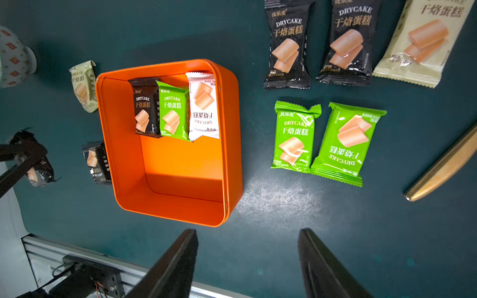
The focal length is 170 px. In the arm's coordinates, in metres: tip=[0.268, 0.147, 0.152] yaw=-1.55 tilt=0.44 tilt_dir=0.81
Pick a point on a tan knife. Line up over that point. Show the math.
Tan knife: at (438, 179)
Where the gripper would land: (279, 170)
Error right in the image ≈ 0.161 m
Error up in the image ≈ 0.008 m (measured in the arm's xy plane; from this camera angle, the point appears below the landing spot)
Image right, in the arm's axes = (cos(yaw), sin(yaw)) = (cos(-1.55), sin(-1.55)) = (0.021, -1.000)
Image up, in the arm's axes = (-sin(yaw), cos(yaw)) = (1.000, 0.021)
Move = error right × image right + error up × image up = 0.161 × (0.021, -1.000) + 0.008 × (1.000, 0.021) = (0.011, -0.161) m
Target = tip + move = (0.268, 0.147) + (0.011, -0.161) = (0.279, -0.014) m
Length of the move = √(0.011² + (-0.161)²) = 0.161 m
Lined up to begin with (within 0.02 m)? 0.161 ≥ 0.02, so no
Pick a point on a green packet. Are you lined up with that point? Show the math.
Green packet: at (338, 162)
Where the gripper would land: (279, 170)
Error right in the image ≈ 0.066 m
Error up in the image ≈ 0.021 m
Image right, in the arm's axes = (cos(yaw), sin(yaw)) = (cos(-1.55), sin(-1.55)) = (0.021, -1.000)
Image up, in the arm's axes = (-sin(yaw), cos(yaw)) = (1.000, 0.021)
Move = error right × image right + error up × image up = 0.066 × (0.021, -1.000) + 0.021 × (1.000, 0.021) = (0.022, -0.066) m
Target = tip + move = (0.268, 0.147) + (0.022, -0.066) = (0.290, 0.081) m
Length of the move = √(0.022² + (-0.066)²) = 0.070 m
Lined up (within 0.02 m)? 0.070 ≥ 0.02, so no
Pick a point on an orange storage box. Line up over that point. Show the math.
Orange storage box: at (178, 179)
Where the gripper would land: (279, 170)
Error right in the image ≈ -0.168 m
Error up in the image ≈ -0.032 m
Image right, in the arm's axes = (cos(yaw), sin(yaw)) = (cos(-1.55), sin(-1.55)) = (0.021, -1.000)
Image up, in the arm's axes = (-sin(yaw), cos(yaw)) = (1.000, 0.021)
Move = error right × image right + error up × image up = -0.168 × (0.021, -1.000) + (-0.032) × (1.000, 0.021) = (-0.036, 0.167) m
Target = tip + move = (0.268, 0.147) + (-0.036, 0.167) = (0.232, 0.314) m
Length of the move = √((-0.036)² + 0.167²) = 0.171 m
Lined up to begin with (within 0.02 m)? 0.171 ≥ 0.02, so no
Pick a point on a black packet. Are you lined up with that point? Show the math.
Black packet: at (355, 15)
Where the gripper would land: (279, 170)
Error right in the image ≈ 0.067 m
Error up in the image ≈ 0.157 m
Image right, in the arm's axes = (cos(yaw), sin(yaw)) = (cos(-1.55), sin(-1.55)) = (0.021, -1.000)
Image up, in the arm's axes = (-sin(yaw), cos(yaw)) = (1.000, 0.021)
Move = error right × image right + error up × image up = 0.067 × (0.021, -1.000) + 0.157 × (1.000, 0.021) = (0.158, -0.064) m
Target = tip + move = (0.268, 0.147) + (0.158, -0.064) = (0.426, 0.083) m
Length of the move = √(0.158² + (-0.064)²) = 0.170 m
Lined up (within 0.02 m)? 0.170 ≥ 0.02, so no
